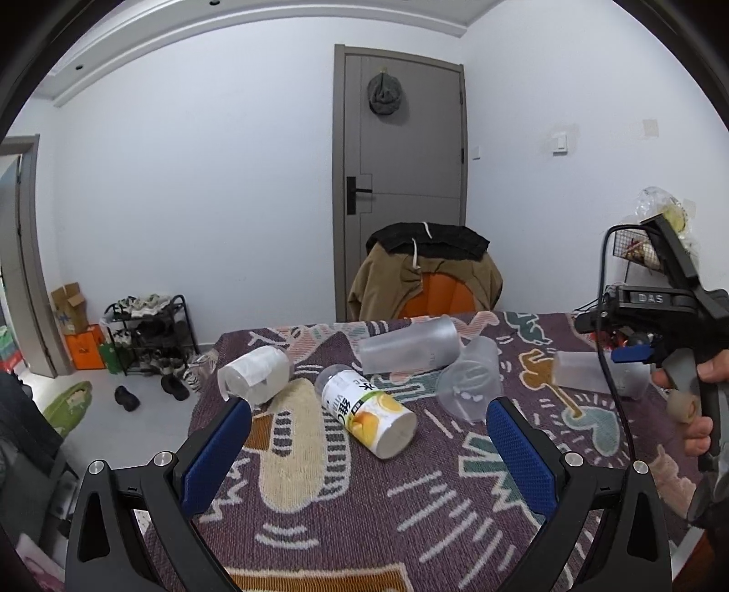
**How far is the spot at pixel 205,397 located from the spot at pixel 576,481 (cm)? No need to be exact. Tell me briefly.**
Going straight from the spot at pixel 205,397 to the spot at pixel 576,481 covers 39 centimeters.

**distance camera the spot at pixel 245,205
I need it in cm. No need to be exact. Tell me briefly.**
Measured from the camera, the spot at pixel 245,205 is 145 centimeters away.

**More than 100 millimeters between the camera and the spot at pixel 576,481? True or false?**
False.

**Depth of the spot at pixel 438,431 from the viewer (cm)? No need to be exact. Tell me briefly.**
In camera coordinates, the spot at pixel 438,431 has a depth of 32 centimeters.

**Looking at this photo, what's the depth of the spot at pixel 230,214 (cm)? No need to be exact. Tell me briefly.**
Looking through the camera, the spot at pixel 230,214 is about 145 centimeters away.

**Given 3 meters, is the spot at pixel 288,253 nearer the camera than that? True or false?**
True.

